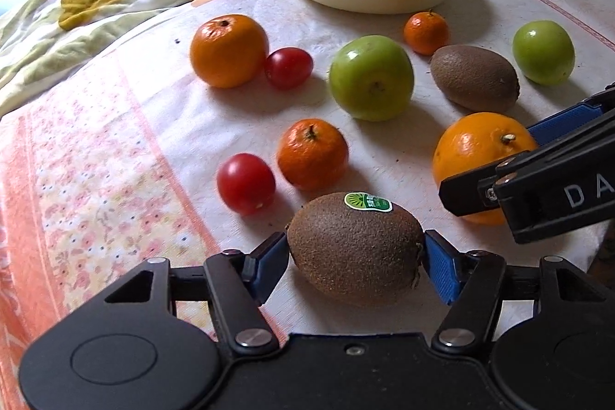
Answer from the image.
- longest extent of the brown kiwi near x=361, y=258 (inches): 2.1
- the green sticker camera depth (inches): 5.4
